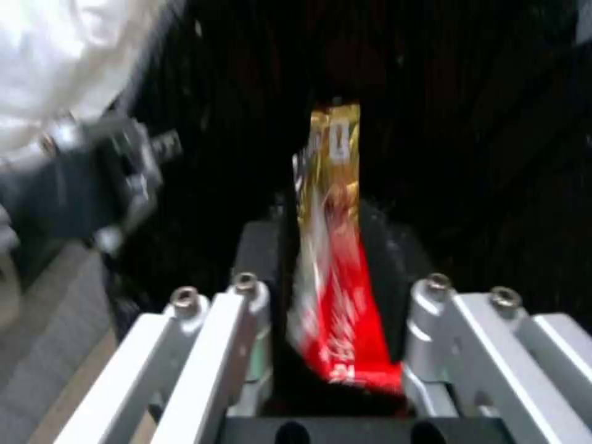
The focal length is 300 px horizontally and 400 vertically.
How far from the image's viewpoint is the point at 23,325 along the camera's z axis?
0.526m

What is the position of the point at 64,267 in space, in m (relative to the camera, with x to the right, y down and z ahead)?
(-0.429, 0.061, 0.546)

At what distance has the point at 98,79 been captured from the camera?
18.50 inches

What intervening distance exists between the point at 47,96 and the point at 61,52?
0.169 ft

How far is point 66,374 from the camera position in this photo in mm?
599

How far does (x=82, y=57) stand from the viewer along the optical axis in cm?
44.3

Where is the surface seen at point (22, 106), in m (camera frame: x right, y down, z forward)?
(-0.373, -0.119, 0.403)

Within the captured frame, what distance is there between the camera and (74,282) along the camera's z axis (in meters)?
0.566

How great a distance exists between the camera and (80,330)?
59.8cm

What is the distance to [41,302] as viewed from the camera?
535mm

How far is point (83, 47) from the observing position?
0.438 m

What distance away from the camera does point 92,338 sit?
620 millimetres

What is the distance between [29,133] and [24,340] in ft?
0.981

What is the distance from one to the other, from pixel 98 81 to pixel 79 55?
3.7 centimetres

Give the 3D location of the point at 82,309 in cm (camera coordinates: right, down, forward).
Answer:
(-42.7, 13.0, 59.1)

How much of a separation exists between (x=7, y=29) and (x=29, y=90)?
0.183 ft

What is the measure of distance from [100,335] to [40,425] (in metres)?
0.150
